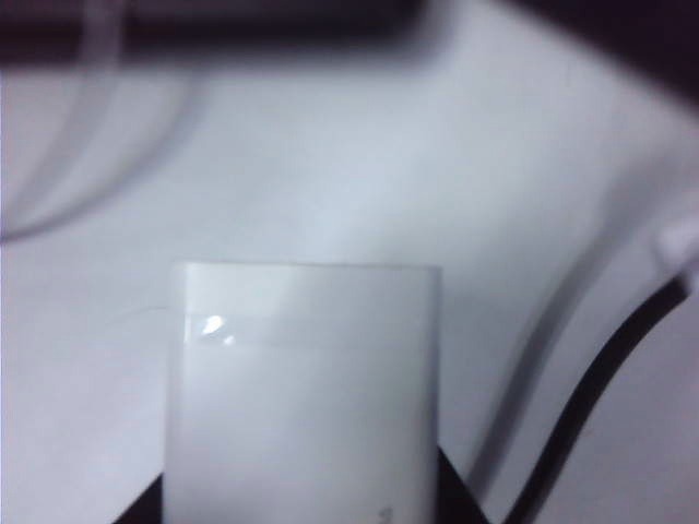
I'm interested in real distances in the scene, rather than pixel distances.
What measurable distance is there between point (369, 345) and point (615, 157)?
129 millimetres

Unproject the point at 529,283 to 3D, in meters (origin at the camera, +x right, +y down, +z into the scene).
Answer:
(0.057, 0.008, 0.163)

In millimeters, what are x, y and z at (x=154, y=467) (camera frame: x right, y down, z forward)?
(-65, 67, 161)

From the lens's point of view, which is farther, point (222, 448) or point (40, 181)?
point (40, 181)

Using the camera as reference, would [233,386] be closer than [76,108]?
Yes

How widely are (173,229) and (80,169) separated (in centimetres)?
3.7

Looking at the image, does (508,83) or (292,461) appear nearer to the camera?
(292,461)

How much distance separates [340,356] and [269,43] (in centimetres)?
12.8

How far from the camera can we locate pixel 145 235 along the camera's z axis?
0.166 meters

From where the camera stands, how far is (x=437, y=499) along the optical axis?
3.21 inches

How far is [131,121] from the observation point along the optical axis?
0.168 meters

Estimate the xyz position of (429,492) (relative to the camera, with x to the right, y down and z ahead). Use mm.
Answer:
(12, 37, 80)

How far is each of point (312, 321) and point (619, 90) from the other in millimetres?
144

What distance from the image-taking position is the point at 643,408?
0.161 m

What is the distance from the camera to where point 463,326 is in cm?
16.3

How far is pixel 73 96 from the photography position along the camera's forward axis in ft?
0.552

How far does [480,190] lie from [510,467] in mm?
90

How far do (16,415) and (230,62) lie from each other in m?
0.136

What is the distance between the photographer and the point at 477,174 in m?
0.165

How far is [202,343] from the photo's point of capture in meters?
0.078

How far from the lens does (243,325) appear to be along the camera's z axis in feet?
0.256
